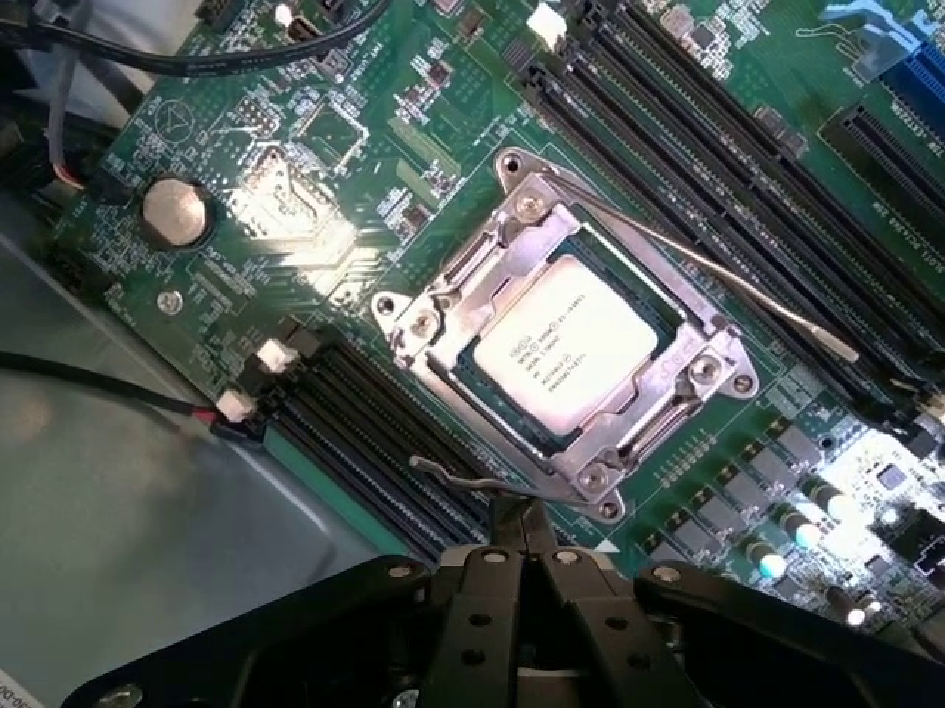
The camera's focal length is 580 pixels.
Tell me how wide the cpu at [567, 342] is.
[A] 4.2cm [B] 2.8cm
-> A
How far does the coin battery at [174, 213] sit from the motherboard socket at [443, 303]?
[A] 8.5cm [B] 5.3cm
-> A
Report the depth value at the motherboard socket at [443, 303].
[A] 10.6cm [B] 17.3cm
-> B
